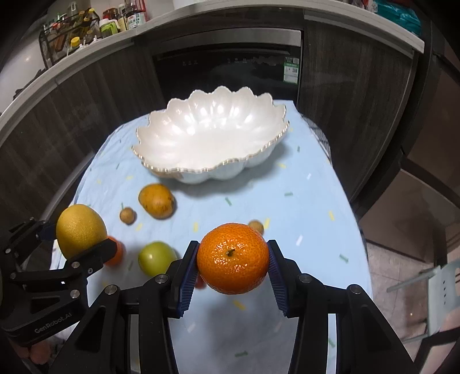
Q1. To push the lemon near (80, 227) off the farther of the photo's left and right edges, which side of it do I poke, left or right?
A1. Left

Q2. Where would the lemon land, bottom or top, once the image is given a quarter-turn counterclockwise?
A2. Bottom

